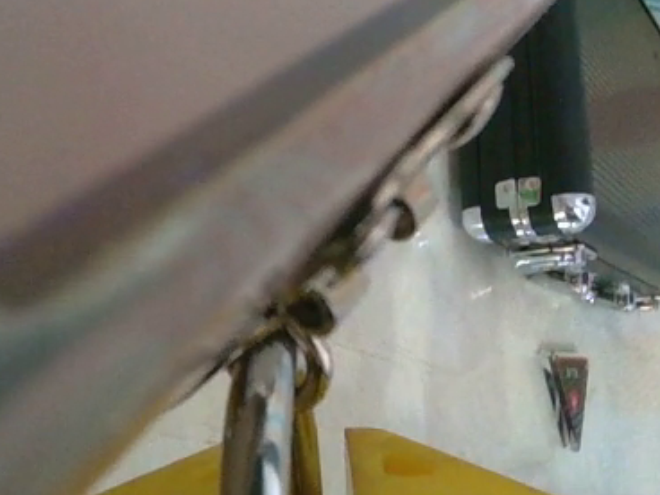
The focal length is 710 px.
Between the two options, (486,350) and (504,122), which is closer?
(504,122)

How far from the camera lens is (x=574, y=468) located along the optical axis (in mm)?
469

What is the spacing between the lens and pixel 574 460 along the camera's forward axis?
1.545 feet

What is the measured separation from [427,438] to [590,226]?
12.4 centimetres

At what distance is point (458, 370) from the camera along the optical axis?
35.5cm

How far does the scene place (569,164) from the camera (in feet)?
1.068

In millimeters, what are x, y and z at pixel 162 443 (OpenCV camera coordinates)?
(-49, 57, 207)

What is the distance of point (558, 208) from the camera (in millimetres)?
324

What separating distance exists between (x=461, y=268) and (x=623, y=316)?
0.290 metres

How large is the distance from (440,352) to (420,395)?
0.027 m

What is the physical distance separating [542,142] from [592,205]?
3.7 centimetres

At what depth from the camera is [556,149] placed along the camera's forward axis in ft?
1.076

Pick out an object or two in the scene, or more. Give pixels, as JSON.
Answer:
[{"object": "pink tin", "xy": [101, 38]}]

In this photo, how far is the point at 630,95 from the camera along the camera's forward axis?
0.410m

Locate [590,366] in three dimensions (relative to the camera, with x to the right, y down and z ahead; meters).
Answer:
(0.187, 0.085, 0.519)

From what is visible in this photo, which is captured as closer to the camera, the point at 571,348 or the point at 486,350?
the point at 486,350

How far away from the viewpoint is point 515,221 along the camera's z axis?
0.336m

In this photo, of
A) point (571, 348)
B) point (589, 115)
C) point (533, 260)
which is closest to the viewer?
point (589, 115)
